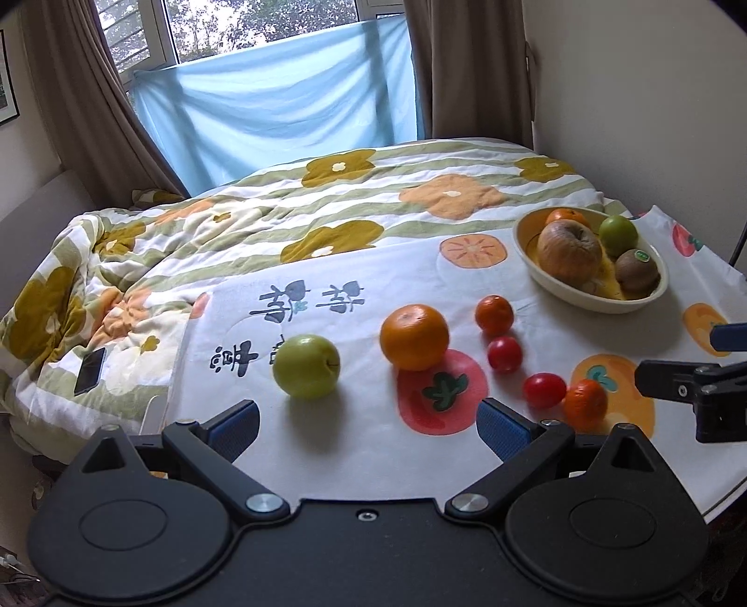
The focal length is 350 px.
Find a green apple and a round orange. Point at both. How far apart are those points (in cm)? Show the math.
Green apple: pixel (307, 363), depth ≈ 26.4 cm
Round orange: pixel (413, 335), depth ≈ 27.2 cm
Gap in the image plane ≈ 8.5 cm
Depth gap = 27.2 - 26.4 = 0.8 cm
Straight-line distance = √(gap in the image plane² + depth gap²) = √(8.5² + 0.8²) = 8.5 cm
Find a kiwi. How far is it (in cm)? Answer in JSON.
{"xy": [636, 272], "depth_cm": 28.7}
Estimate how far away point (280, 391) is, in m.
0.299
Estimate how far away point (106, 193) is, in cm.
127.1
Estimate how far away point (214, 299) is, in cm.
41.5
